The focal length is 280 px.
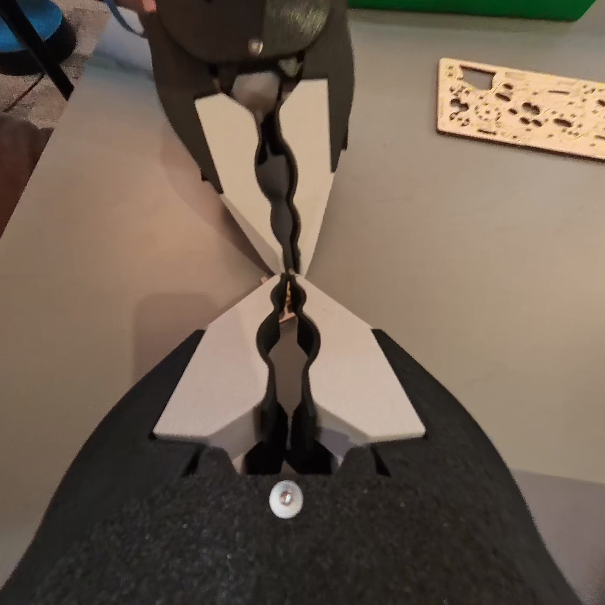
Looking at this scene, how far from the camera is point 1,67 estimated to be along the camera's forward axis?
1.063 meters

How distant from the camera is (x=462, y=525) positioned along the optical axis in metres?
0.047

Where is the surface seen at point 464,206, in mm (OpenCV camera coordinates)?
(119, -71, 214)

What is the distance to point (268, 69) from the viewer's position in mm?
138

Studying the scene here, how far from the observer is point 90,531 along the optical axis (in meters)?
0.047

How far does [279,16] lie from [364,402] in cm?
15.6

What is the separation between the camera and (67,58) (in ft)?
3.759

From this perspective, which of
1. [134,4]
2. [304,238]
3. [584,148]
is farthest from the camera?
[584,148]

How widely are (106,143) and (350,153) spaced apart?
0.616 feet

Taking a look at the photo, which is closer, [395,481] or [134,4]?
[395,481]

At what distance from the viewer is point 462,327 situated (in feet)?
0.596

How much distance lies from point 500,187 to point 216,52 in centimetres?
21.5

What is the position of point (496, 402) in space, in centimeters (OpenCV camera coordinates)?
(11.2, 5.8, 16.7)

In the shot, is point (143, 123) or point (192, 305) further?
point (143, 123)

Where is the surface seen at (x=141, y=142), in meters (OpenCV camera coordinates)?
(-0.125, -0.123, 0.212)

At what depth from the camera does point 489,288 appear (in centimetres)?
19.2

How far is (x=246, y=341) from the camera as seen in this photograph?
90mm

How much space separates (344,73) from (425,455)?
16.1 centimetres

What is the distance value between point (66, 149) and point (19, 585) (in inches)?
10.42

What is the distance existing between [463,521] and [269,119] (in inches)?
7.59

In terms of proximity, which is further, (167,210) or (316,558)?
(167,210)

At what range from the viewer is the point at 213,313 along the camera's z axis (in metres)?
0.172

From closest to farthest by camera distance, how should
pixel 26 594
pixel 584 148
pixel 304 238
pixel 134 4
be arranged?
pixel 26 594 < pixel 304 238 < pixel 134 4 < pixel 584 148
